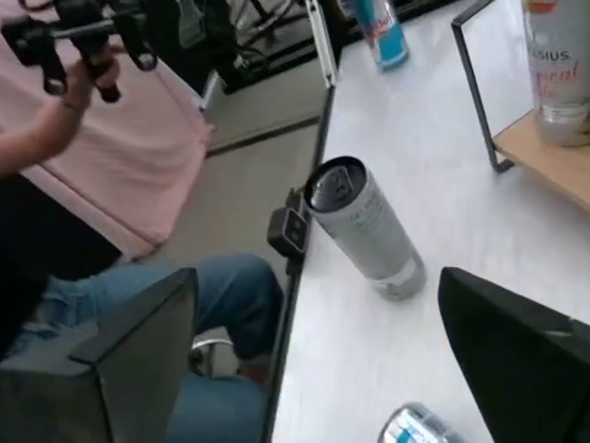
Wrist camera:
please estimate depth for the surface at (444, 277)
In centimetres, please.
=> 10.9 cm
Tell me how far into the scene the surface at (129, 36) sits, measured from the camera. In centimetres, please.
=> 51.0 cm
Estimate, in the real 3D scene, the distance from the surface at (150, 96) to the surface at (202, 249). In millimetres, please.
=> 954 mm
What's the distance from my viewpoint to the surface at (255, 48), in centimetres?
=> 86.2 cm
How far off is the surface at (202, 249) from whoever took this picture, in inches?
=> 72.8 in
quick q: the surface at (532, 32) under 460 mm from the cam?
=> Yes
